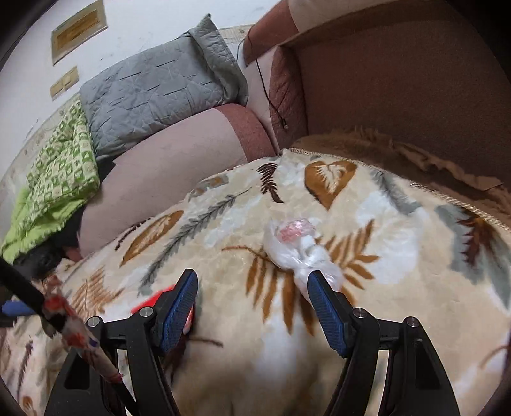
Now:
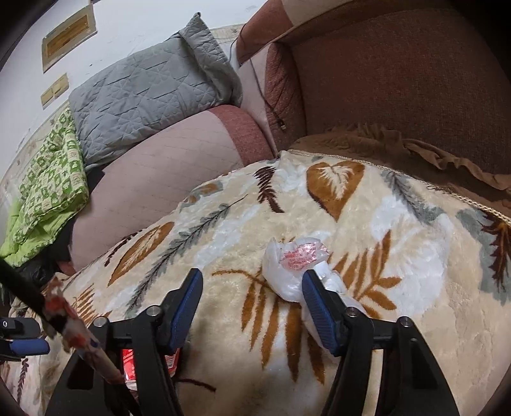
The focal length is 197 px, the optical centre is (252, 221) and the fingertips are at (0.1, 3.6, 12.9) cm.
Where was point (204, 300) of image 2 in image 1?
[214, 270]
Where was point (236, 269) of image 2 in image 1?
[242, 246]
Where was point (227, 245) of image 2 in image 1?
[234, 227]
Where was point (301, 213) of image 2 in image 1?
[298, 204]
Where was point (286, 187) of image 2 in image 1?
[286, 181]
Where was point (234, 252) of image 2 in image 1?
[240, 232]
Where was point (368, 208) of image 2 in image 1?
[356, 200]
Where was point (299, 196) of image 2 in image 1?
[297, 189]
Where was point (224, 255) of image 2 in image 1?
[232, 234]
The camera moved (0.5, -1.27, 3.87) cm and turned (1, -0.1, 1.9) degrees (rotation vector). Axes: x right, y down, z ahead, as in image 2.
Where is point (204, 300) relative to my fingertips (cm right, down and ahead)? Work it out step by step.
In image 1: (214, 270)
Lens distortion: too large to triangulate
Depth ~ 16.5 cm
Right of the camera ~ -4.4 cm
Down from the camera ~ 7.2 cm
From the fingertips = (right, down, depth) - fingertips = (-4.4, 7.2, 16.5) - (0.1, 3.6, 12.9) = (-4.5, 3.6, 3.6) cm
Between the fingers? no
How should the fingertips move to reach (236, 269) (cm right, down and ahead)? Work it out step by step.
In image 1: (242, 246)
Lens distortion: small
Without the rotation = (242, 246) rotated by (-1, 0.1, -1.9) degrees = (243, 250)
Parallax in y = 250 - 269 = -19 px
Pixels from centre = 250 - 221 = 29 px
Depth = (focal length * move down - pixels from centre * move ahead) / parallax = (197 * (-1.27) - 29 * 3.87) / (-19) = (-250.19 - 112.23) / (-19) = -362.42 / (-19) = 19.1 cm
Right of the camera ~ -1.5 cm
Down from the camera ~ 4.8 cm
From the fingertips = (right, down, depth) - fingertips = (-1.5, 4.8, 19.1) - (0.1, 3.6, 12.9) = (-1.6, 1.2, 6.2) cm
Between the fingers? no
